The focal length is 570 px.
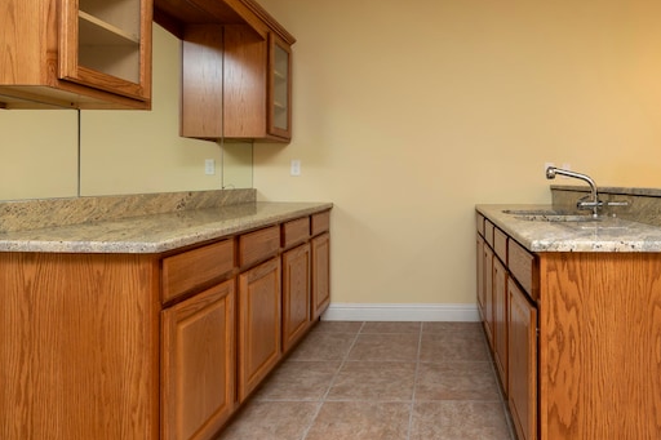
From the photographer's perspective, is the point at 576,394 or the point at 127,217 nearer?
the point at 576,394

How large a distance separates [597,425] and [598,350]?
0.20 metres

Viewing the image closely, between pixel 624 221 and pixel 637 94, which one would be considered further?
pixel 637 94

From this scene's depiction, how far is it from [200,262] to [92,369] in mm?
460

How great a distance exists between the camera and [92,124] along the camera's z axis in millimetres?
2165

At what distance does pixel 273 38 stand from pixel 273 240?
1.51 m

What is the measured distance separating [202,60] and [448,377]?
86.1 inches

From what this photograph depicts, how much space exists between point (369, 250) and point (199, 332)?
7.67 ft

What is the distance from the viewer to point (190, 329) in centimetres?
174

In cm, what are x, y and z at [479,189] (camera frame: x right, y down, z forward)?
(102, -21, 396)

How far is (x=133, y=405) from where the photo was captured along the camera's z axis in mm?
1502

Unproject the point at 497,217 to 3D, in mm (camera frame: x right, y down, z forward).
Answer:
(757, -13, 2622)

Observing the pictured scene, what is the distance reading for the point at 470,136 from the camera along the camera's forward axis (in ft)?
13.0

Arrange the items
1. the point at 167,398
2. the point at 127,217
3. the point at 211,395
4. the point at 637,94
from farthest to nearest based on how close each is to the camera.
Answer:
the point at 637,94 → the point at 127,217 → the point at 211,395 → the point at 167,398

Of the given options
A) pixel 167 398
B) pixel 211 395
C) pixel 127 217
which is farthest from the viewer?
pixel 127 217

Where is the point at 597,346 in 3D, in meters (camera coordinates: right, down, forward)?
(0.72, 0.34, 1.59)

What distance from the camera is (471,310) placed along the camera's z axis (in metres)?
3.99

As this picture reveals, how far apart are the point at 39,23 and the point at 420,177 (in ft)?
9.36

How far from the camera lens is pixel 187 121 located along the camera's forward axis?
3.10 meters

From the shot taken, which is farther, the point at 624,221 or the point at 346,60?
the point at 346,60

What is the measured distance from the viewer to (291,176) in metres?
4.01

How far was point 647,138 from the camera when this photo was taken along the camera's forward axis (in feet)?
12.8

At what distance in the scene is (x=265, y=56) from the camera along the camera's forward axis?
136 inches
